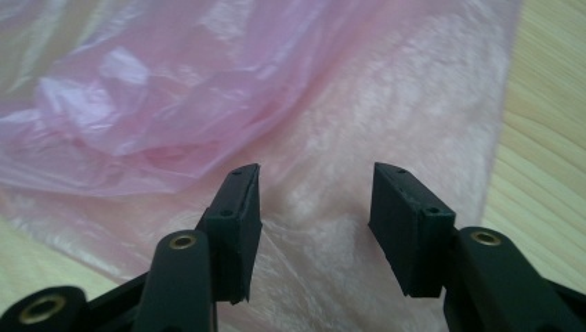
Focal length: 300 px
**Point to a pink bag.**
(172,90)

